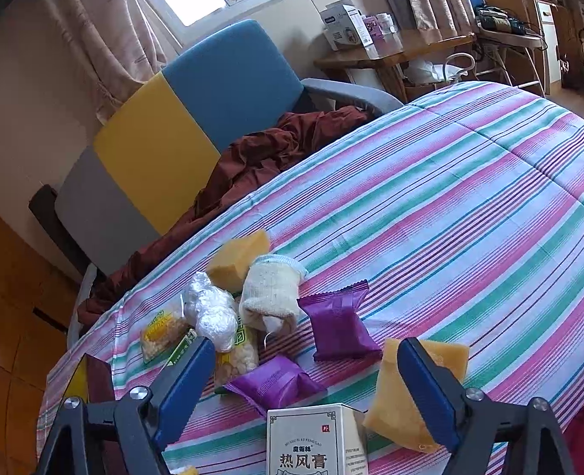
Kindly provide the distance between the cream knitted sock seen at [269, 296] and the yellow-orange sponge block seen at [400, 411]. Use mm.
145 millimetres.
Kindly provide the distance between point [457, 276] and point [134, 167]. Use mm.
1005 millimetres.
Kindly provide the distance between point [404, 467] and point [375, 181]. Use mm.
306 millimetres.
Kindly provide the distance between point [449, 120] and point [356, 359]. Use mm.
378 millimetres.
Please report the distance between the lens and the yellow-orange sponge block seen at [400, 411]. Use mm.
120 millimetres.
I'd like to know how much farther point [375, 181] is than the cream knitted sock seen at [269, 296] from where the camera is. Use mm.
90 millimetres.
